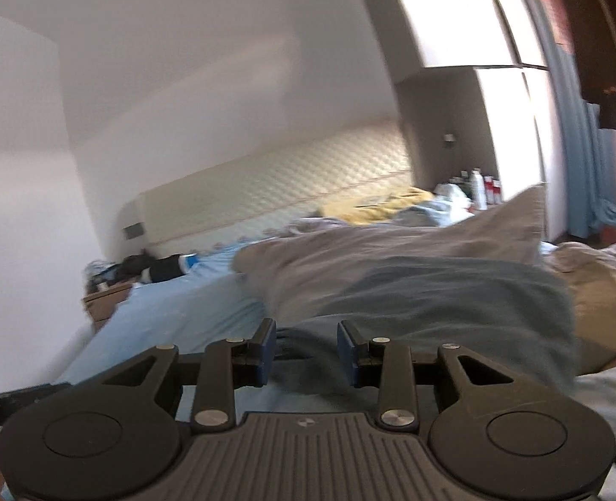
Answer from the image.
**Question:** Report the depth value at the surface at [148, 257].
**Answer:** That's 1893 mm.

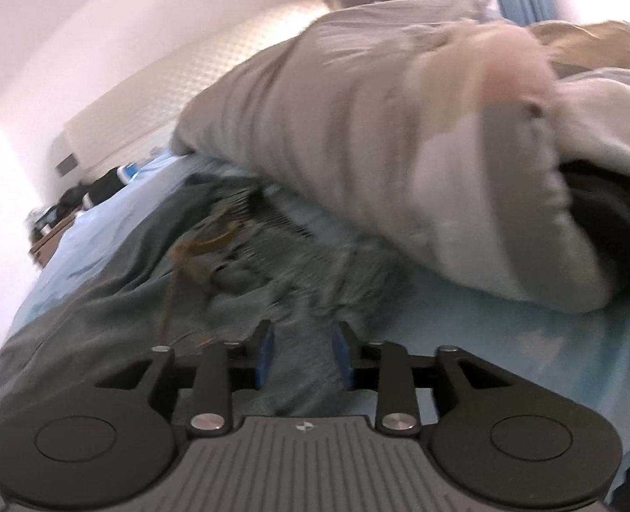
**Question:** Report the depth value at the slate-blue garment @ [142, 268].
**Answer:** That's 371 mm.

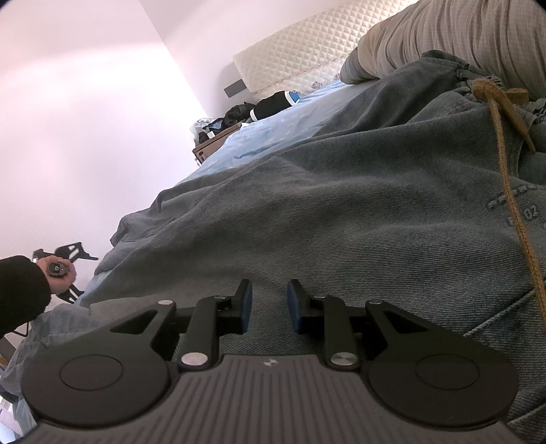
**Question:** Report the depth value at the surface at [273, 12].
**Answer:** That's 1306 mm.

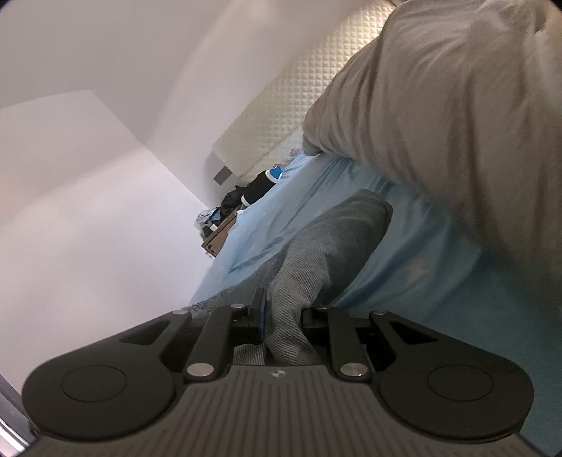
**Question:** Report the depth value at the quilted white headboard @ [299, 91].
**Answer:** That's 1567 mm.

